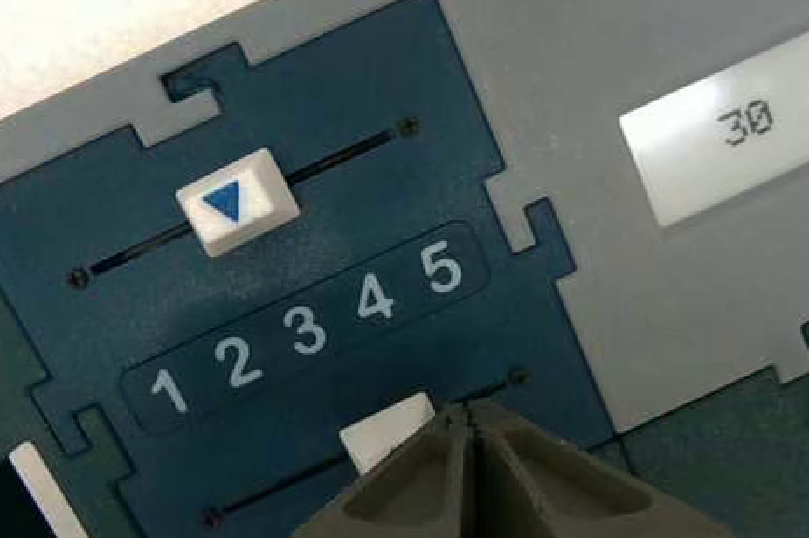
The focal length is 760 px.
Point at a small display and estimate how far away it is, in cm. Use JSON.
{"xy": [732, 131], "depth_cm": 15.4}
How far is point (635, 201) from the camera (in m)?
0.154
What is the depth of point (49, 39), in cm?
15.7
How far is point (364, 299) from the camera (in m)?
0.152
